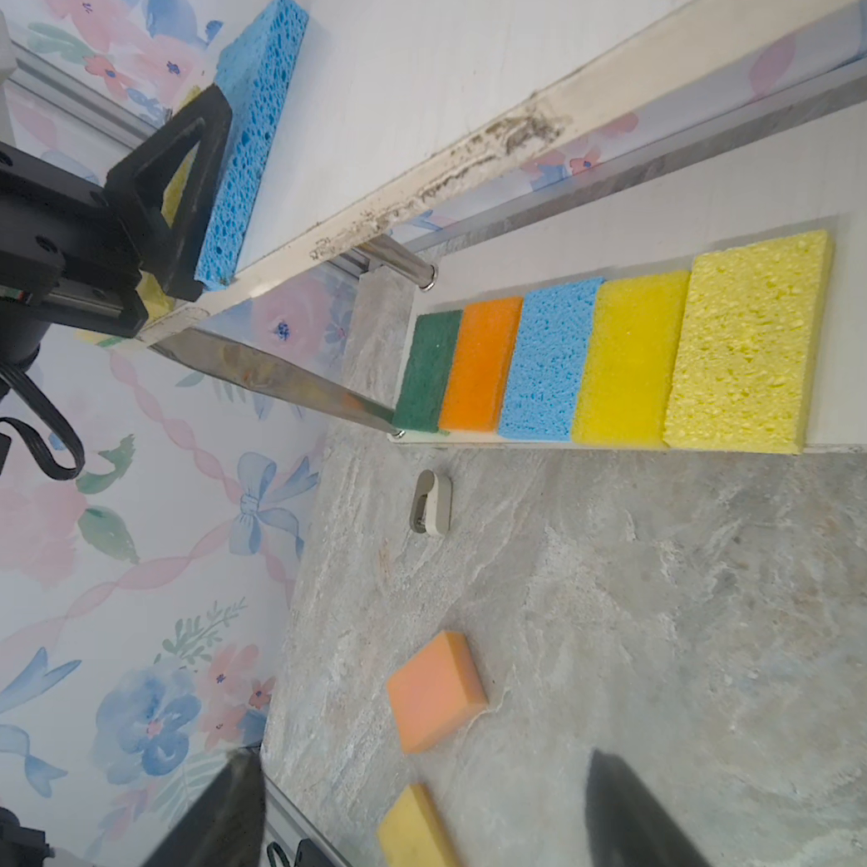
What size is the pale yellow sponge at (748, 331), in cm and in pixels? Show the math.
Physical size: about 12.2 cm
Edges: (731, 450), (762, 243)
Size in pixels = sqrt((762 - 731)^2 + (450 - 243)^2) = 209 px
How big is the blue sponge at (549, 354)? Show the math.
Physical size: about 12.2 cm
Edges: (532, 439), (564, 284)
Size in pixels = sqrt((564 - 532)^2 + (439 - 284)^2) = 158 px
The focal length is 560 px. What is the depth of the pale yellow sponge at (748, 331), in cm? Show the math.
Distance = focal length * physical size / size in pixels = 560 * 12.2 / 209 = 32.7 cm
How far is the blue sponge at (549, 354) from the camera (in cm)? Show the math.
Distance = focal length * physical size / size in pixels = 560 * 12.2 / 158 = 43.2 cm
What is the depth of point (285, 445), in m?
0.864
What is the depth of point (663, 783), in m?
0.395
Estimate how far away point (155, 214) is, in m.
0.255
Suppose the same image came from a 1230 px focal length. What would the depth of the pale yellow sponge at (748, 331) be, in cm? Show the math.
Distance = focal length * physical size / size in pixels = 1230 * 12.2 / 209 = 71.8 cm
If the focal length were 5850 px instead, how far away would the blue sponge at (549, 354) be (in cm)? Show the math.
Distance = focal length * physical size / size in pixels = 5850 * 12.2 / 158 = 451.7 cm
